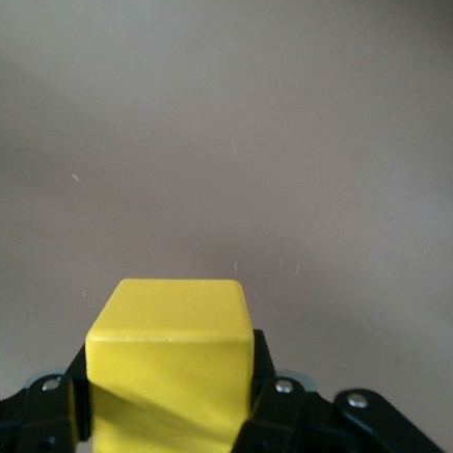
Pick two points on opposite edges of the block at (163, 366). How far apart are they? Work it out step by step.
True span ≈ 4.9 cm
Edges: (87, 366), (251, 366)
Span in pixels = 251 - 87 = 164 px
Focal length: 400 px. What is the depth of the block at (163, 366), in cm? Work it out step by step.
Depth = focal length × true span / span in pixels = 400 × 4.9 / 164 = 12.0 cm
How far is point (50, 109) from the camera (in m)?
0.480
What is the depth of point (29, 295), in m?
0.518
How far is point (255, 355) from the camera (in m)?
0.134
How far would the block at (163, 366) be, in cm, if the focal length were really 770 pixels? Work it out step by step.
Depth = focal length × true span / span in pixels = 770 × 4.9 / 164 = 23.0 cm
